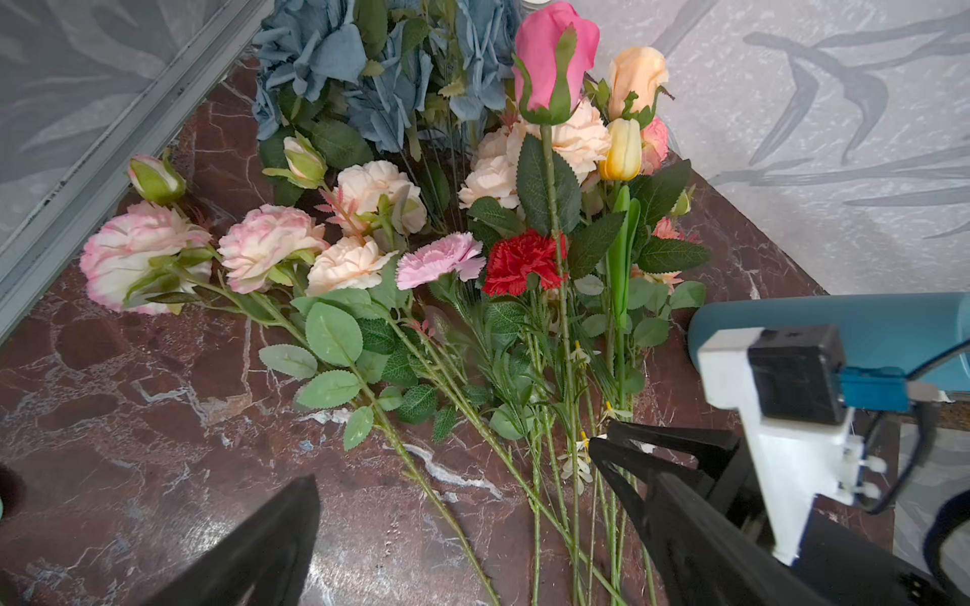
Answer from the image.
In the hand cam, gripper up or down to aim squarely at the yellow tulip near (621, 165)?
Up, as the camera sees it.
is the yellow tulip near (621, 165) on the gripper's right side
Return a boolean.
true
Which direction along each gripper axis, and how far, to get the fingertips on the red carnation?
About 29 millimetres right, 6 millimetres up and 166 millimetres forward.
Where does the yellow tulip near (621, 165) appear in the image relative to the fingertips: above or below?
In the image, the yellow tulip near (621, 165) is above the fingertips.
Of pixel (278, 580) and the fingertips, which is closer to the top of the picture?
The fingertips are closer to the top edge than pixel (278, 580).
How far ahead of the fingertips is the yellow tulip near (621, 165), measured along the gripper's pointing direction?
Approximately 219 millimetres.
